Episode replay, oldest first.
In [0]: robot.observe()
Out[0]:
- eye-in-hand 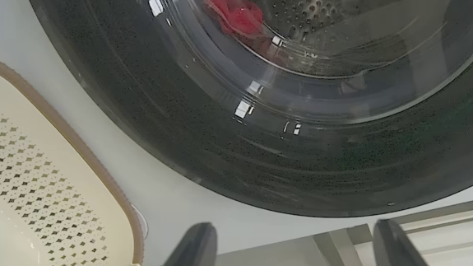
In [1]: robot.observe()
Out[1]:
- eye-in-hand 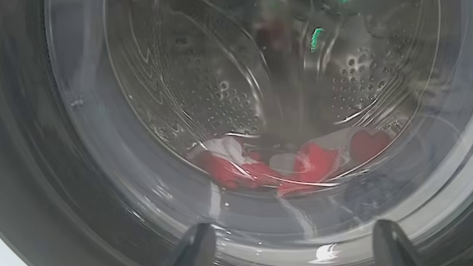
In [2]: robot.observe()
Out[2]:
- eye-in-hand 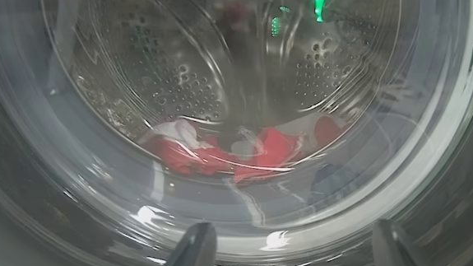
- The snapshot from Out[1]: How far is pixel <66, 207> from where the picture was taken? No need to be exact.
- 317mm
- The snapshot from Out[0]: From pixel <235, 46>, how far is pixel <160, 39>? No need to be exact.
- 83mm
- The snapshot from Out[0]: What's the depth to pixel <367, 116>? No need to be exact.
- 376mm
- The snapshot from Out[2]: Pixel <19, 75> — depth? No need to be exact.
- 302mm
